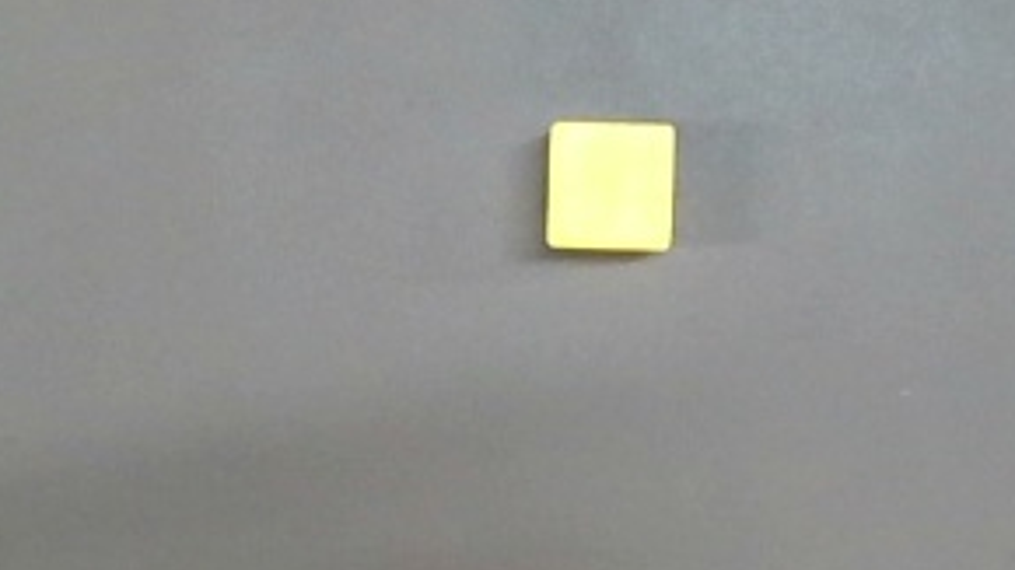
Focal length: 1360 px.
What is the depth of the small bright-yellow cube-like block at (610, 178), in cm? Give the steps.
Real size ≈ 5.0 cm
Edges: (610, 124), (610, 250)
Size in pixels = 250 - 124 = 126 px
Distance from the camera = focal length · real size / size in pixels = 1360 · 5.0 / 126 = 54.0 cm
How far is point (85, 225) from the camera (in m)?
0.587
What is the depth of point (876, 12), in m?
0.568
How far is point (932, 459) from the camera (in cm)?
59.6
